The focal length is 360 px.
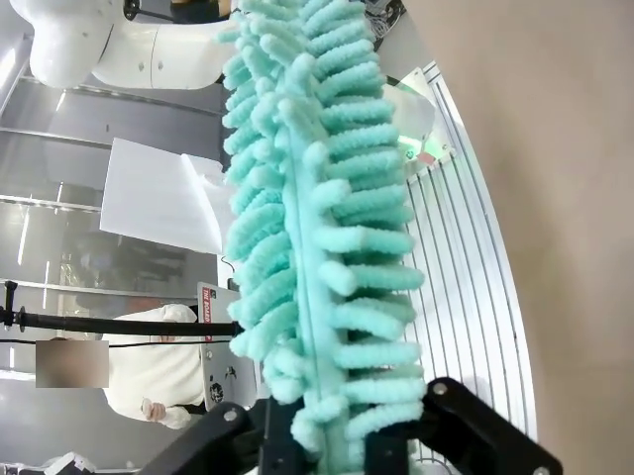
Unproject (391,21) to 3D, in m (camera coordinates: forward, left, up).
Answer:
(1.828, -0.446, 1.347)

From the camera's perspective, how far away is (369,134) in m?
0.106

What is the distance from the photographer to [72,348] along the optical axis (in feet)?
3.418

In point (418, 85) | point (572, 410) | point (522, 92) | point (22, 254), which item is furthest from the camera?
point (22, 254)

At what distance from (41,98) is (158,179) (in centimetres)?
277.0

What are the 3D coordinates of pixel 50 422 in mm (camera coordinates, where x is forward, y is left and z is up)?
(1535, 1626, -1077)

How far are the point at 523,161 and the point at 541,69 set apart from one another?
5.14 inches

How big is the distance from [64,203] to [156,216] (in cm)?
226.8

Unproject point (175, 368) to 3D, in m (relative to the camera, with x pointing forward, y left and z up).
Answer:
(1.280, 0.561, -0.489)

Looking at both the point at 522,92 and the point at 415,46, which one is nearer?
the point at 522,92

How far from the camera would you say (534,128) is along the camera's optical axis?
1.224ft

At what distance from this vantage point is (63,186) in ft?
7.507

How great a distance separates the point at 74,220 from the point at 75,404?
1330 mm

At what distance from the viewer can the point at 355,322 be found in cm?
9.5

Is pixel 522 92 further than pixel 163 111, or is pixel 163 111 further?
pixel 163 111

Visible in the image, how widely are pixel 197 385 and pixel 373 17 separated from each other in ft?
6.918

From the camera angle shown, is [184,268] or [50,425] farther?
[184,268]

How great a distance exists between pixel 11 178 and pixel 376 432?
3206mm

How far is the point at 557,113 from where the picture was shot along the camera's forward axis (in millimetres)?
345

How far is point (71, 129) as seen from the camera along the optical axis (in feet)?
8.075

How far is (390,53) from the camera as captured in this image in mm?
1891

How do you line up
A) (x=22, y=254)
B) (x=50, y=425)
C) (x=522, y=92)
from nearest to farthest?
(x=522, y=92), (x=50, y=425), (x=22, y=254)

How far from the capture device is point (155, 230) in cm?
63.1
